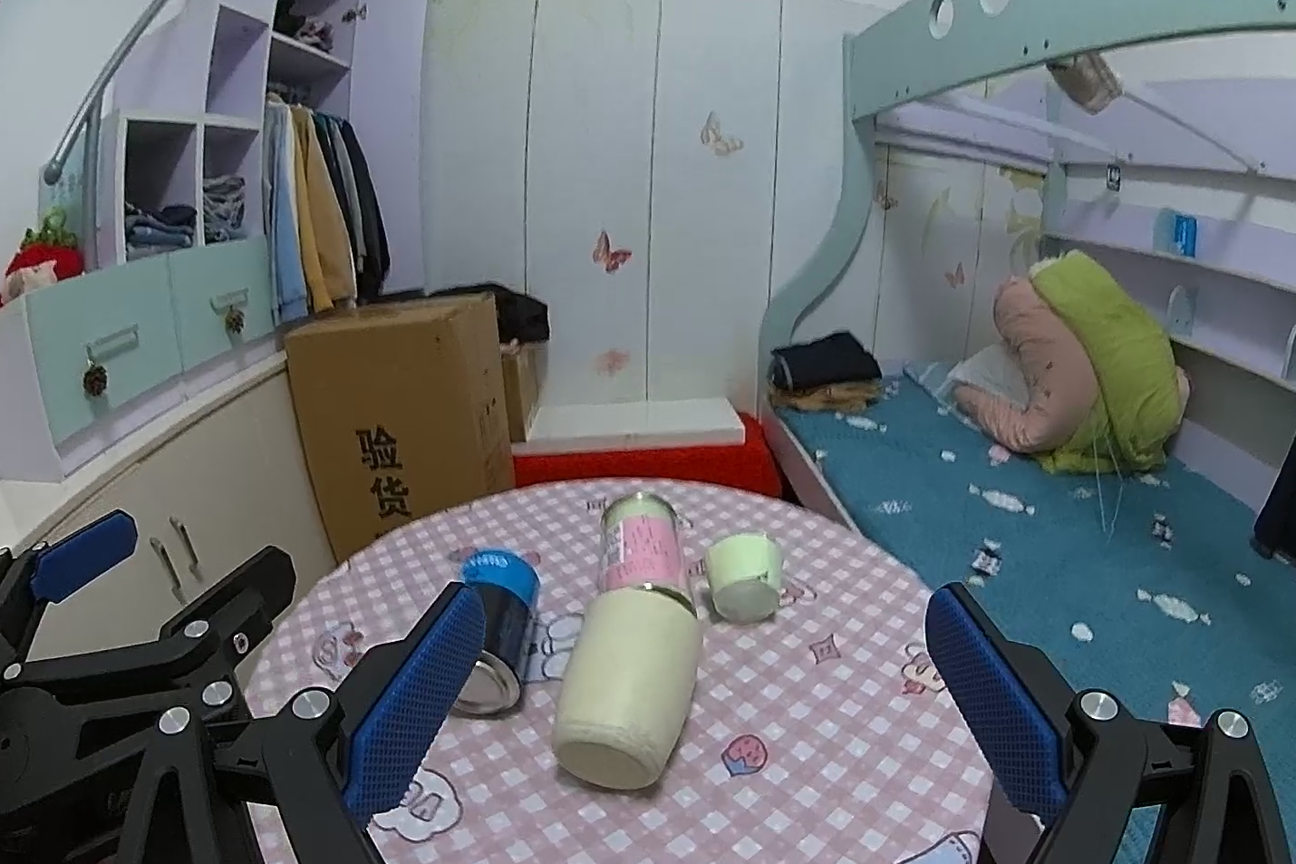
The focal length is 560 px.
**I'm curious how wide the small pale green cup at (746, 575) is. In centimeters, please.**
5.6

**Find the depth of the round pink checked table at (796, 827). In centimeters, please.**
24.7

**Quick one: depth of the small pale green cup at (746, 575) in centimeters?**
39.6

